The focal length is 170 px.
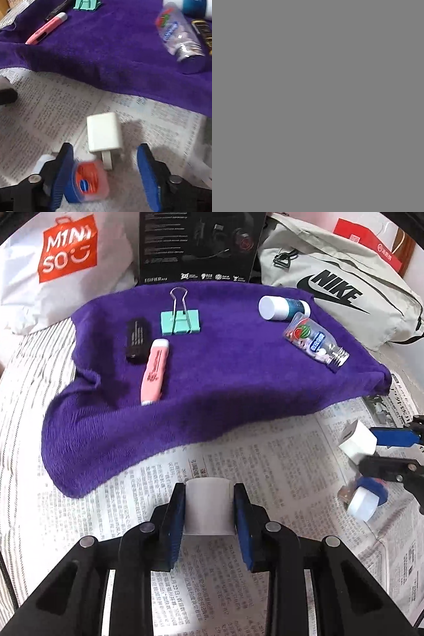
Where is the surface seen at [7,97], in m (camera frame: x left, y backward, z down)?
(0.114, -0.167, -0.010)

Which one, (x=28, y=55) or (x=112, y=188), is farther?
(x=28, y=55)

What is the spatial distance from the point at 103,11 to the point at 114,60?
0.14 meters

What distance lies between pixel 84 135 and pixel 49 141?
0.122 feet

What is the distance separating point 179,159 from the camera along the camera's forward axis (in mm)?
126

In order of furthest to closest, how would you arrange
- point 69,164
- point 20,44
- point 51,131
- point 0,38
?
point 0,38
point 20,44
point 51,131
point 69,164

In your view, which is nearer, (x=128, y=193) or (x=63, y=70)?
(x=128, y=193)

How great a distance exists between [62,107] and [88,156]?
60 mm

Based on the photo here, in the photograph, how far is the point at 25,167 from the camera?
144mm

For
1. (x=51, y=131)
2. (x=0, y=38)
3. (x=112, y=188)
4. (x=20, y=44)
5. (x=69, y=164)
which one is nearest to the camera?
(x=69, y=164)

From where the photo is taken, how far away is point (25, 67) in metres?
0.21

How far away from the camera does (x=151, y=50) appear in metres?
0.17

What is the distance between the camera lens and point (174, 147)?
0.430ft

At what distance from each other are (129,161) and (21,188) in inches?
3.61

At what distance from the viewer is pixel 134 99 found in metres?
0.16

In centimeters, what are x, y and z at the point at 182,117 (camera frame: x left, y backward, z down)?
(-7.0, -14.1, 1.1)

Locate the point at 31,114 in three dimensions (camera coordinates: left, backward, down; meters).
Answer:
(0.085, -0.175, 0.009)

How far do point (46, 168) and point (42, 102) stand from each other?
11.0 cm

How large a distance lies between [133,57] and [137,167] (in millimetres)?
112

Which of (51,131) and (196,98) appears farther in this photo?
(51,131)

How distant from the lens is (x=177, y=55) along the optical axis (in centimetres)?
14.4

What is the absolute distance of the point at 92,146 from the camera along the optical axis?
0.12m

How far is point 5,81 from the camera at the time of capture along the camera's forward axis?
0.17 meters
